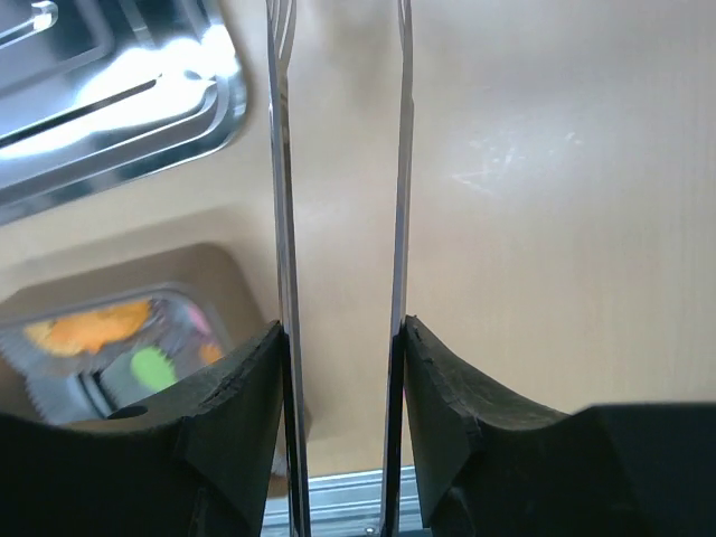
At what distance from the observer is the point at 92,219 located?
0.284 m

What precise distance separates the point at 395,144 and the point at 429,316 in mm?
118

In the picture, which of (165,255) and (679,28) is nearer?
(679,28)

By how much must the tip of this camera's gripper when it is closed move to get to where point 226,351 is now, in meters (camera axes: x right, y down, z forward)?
(-0.072, 0.027, 0.105)

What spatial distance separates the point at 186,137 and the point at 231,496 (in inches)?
8.88

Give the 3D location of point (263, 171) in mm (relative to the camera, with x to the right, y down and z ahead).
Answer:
(-57, -59, 262)

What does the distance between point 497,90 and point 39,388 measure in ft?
1.210

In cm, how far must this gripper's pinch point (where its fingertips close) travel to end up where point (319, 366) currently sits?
19.0

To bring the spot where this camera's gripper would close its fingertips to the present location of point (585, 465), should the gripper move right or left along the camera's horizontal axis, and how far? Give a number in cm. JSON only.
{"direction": "right", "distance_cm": 2.2}

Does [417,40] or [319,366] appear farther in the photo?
[319,366]

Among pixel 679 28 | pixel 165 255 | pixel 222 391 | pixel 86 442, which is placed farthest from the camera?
pixel 165 255

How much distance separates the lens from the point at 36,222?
0.287 metres

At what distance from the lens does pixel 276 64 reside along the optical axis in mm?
231

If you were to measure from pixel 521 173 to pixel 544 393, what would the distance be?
173mm

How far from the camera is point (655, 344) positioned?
30.7 cm

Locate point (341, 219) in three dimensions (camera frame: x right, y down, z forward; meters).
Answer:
(-0.011, -0.032, 0.274)

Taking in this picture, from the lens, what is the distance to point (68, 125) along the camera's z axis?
0.254 metres

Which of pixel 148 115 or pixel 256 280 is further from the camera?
pixel 256 280

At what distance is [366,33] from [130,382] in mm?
279

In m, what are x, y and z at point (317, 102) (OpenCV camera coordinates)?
(-0.024, -0.093, 0.242)

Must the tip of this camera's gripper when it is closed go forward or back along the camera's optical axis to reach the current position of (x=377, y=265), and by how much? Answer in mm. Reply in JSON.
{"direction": "forward", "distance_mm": 139}

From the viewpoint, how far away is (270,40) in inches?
8.97

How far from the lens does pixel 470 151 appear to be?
0.250 meters

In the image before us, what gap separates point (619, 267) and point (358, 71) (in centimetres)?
20.1

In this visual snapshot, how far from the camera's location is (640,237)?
0.269m

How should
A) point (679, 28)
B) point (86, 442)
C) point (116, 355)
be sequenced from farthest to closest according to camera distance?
point (116, 355) → point (679, 28) → point (86, 442)

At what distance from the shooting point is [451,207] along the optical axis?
266mm
